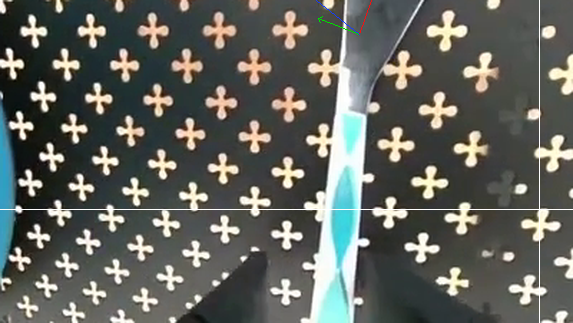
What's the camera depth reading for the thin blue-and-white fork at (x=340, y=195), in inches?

4.1 in

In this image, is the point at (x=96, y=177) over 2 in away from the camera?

yes

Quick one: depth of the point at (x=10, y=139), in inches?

4.7 in

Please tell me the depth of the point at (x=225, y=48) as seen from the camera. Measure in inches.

4.0 in

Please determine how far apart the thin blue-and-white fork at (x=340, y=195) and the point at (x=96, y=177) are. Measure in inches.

2.4 in

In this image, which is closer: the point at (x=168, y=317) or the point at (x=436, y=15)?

the point at (x=436, y=15)

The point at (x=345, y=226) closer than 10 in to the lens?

yes

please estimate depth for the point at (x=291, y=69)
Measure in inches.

3.9 in

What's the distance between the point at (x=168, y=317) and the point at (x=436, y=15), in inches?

3.8 in

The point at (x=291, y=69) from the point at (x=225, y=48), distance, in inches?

0.6 in

